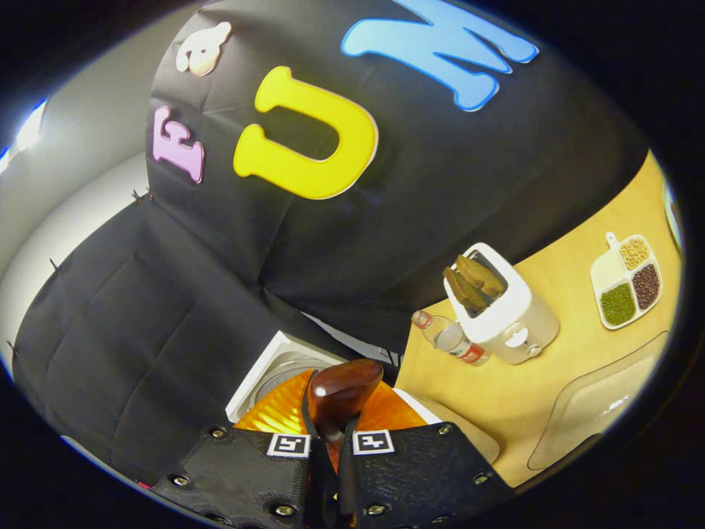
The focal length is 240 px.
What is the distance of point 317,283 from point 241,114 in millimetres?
584

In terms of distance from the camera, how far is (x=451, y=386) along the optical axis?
0.46 meters

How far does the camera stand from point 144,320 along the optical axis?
0.67 m

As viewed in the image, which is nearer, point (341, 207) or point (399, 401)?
point (399, 401)

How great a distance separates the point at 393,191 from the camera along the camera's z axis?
1.703 ft

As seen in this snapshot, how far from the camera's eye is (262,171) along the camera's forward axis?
511mm

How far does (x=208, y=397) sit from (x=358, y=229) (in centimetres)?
93.1

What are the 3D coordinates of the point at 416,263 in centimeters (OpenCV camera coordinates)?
(17.2, -0.4, 62.2)

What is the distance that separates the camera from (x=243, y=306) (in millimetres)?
730

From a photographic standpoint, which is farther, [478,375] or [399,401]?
[478,375]

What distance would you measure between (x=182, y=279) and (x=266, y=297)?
0.35 m

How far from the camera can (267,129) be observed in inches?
17.63

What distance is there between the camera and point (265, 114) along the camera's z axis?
424mm

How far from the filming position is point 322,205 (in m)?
0.56

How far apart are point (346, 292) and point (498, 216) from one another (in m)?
0.48

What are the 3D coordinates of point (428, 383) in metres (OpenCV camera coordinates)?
(0.207, 0.348, 0.523)

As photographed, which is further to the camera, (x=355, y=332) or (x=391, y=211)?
(x=355, y=332)
